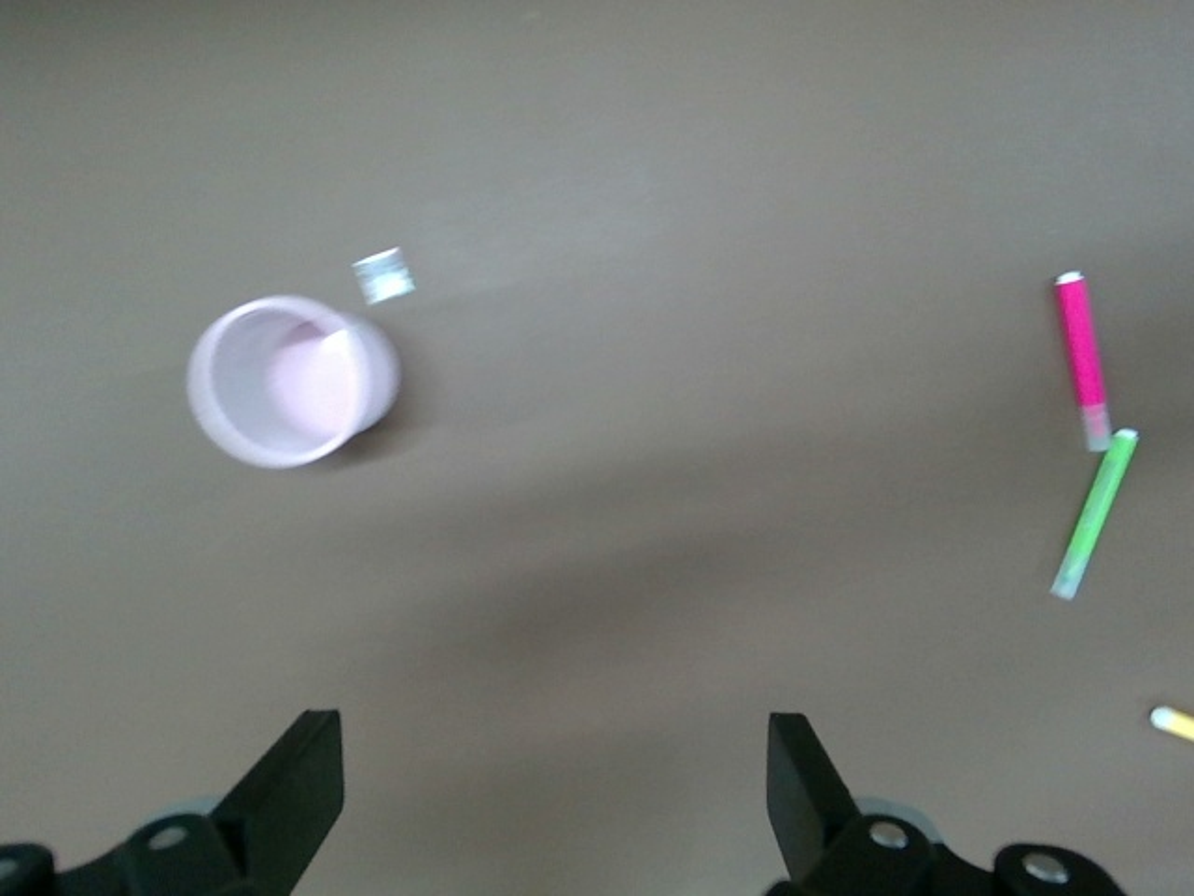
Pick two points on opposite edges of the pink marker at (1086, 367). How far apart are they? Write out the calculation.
True size ≈ 13.1 cm
Edge pixels: (1068, 274), (1102, 450)
Apparent size = sqrt((1102 - 1068)^2 + (450 - 274)^2) = 179 px
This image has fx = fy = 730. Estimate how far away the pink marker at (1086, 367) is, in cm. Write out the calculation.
Distance from the camera = focal length * true size / apparent size = 730 * 13.1 / 179 = 53.4 cm
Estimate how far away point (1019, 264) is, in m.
0.500
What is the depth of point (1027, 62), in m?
0.471
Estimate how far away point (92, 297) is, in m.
0.455
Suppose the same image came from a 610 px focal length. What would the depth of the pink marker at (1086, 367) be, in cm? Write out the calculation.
Distance from the camera = focal length * true size / apparent size = 610 * 13.1 / 179 = 44.6 cm
